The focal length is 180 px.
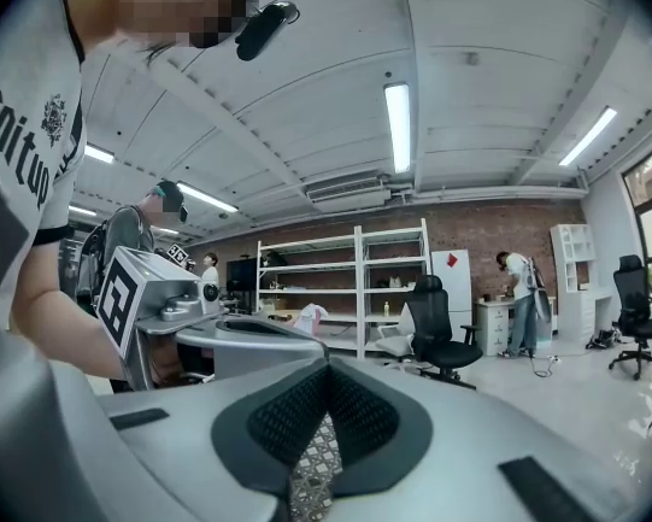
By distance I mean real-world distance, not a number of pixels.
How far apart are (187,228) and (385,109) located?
5.09 m

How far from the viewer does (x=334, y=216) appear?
336.3cm

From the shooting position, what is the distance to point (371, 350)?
2.25m

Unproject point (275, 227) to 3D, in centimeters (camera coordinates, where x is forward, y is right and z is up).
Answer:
(385.4, -109.7, 73.3)

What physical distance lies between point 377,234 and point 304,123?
1.65m

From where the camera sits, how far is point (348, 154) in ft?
7.17

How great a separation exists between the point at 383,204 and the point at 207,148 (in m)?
2.71

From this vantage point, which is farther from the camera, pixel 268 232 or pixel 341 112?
pixel 268 232

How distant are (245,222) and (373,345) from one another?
3.78 m

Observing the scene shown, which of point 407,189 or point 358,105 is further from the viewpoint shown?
point 407,189

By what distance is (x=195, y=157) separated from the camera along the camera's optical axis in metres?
1.95

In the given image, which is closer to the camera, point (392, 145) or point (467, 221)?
point (392, 145)

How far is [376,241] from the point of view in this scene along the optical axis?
2806 millimetres

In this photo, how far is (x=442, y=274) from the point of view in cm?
208.8

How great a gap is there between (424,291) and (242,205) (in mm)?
3458

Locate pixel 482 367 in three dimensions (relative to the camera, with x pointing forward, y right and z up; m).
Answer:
(1.458, 1.736, -1.172)

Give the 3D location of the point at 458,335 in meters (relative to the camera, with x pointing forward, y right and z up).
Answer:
(1.883, 1.663, -0.934)

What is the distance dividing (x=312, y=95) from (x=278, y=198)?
2.04 metres

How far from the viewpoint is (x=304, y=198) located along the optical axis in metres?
2.96

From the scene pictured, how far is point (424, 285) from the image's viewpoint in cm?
166.4

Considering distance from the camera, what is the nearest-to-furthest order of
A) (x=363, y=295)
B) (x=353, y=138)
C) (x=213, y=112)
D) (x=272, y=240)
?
(x=213, y=112), (x=353, y=138), (x=363, y=295), (x=272, y=240)

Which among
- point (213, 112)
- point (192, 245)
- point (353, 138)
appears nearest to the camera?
point (213, 112)

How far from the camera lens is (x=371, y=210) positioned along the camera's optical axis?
303.8 centimetres
